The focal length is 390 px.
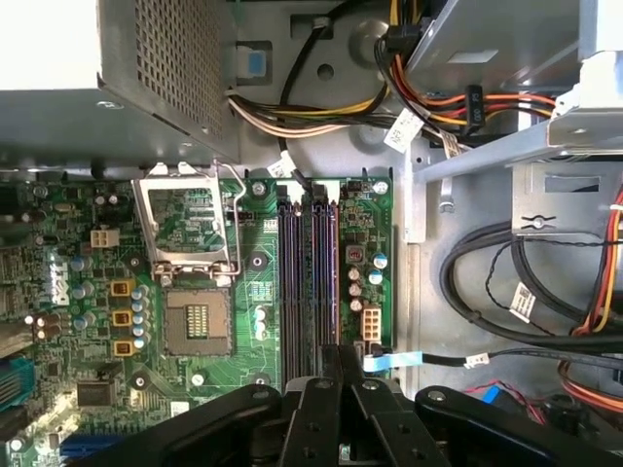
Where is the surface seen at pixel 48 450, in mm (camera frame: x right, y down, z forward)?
(-167, 135, 241)

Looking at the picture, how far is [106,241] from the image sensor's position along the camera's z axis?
22.3 centimetres

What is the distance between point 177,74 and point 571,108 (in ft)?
0.391

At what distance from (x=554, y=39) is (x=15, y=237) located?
29.5 cm

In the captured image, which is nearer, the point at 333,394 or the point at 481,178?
the point at 333,394

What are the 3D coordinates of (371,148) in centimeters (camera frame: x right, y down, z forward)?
(3.6, -5.5, 23.5)

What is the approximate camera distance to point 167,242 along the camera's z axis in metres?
0.230

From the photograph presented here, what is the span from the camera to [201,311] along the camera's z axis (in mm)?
233

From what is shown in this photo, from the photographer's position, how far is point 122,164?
226mm

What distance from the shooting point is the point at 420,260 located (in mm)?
244

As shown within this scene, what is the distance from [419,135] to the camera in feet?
0.710

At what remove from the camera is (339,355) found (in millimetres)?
145

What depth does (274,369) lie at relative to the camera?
0.236m

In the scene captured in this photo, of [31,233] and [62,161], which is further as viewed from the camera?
[31,233]

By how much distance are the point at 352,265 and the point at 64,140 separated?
0.500ft

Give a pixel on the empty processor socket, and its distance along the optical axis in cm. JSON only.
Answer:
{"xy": [198, 321], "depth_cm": 23.3}

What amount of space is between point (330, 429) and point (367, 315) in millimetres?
137

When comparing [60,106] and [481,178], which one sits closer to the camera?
[60,106]
